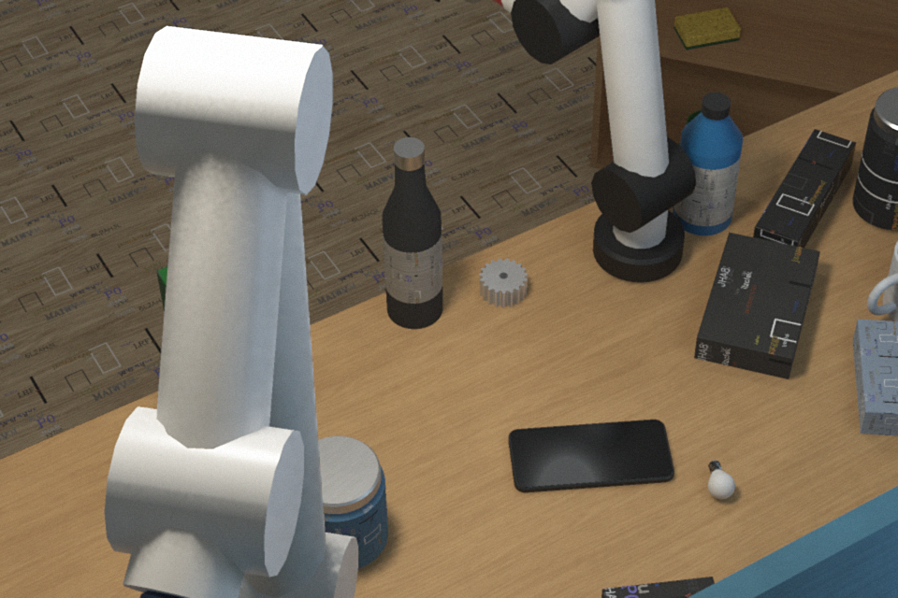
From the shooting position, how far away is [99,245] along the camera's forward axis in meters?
3.291

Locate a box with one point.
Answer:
(757, 306)

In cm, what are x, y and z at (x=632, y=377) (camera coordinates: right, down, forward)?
(18.9, 8.0, 186.7)

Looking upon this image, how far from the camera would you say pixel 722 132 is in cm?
191.5

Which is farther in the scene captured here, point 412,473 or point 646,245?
point 646,245

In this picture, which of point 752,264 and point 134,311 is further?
point 134,311

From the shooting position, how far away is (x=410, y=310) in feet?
6.218

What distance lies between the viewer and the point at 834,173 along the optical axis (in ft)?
6.617

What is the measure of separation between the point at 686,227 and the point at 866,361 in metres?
0.276

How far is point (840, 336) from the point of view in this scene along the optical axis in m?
1.902

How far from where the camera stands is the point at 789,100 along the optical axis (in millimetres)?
3358

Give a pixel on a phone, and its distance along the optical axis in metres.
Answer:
[590,455], 1.788 metres

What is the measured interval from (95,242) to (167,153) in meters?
2.213

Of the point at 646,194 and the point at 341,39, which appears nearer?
the point at 646,194

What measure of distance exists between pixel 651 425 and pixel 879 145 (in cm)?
40.4

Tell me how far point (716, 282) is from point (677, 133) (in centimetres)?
158.6

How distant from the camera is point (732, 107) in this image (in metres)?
3.414

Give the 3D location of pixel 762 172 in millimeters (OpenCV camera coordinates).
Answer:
(359, -145, 2075)

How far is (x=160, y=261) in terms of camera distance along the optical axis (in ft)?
10.700
